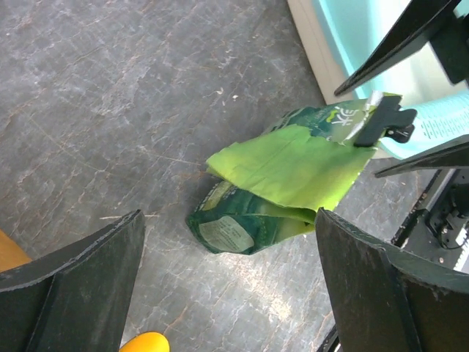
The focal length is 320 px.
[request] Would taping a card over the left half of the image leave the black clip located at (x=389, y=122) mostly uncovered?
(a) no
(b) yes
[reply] b
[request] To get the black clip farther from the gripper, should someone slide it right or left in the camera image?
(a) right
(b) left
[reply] a
